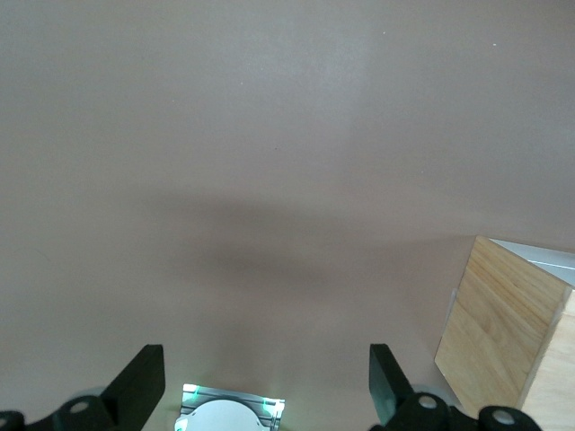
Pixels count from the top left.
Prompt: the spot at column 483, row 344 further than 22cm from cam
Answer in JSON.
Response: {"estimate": true}

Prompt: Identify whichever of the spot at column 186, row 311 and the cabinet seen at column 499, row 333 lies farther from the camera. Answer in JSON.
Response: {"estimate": "spot at column 186, row 311"}

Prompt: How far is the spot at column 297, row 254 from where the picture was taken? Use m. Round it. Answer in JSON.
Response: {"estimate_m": 0.59}

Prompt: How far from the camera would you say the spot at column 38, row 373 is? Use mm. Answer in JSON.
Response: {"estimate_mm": 651}

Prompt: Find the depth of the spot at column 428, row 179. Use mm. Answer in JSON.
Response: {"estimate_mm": 558}

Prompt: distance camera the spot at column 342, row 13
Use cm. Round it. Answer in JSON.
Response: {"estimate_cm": 49}

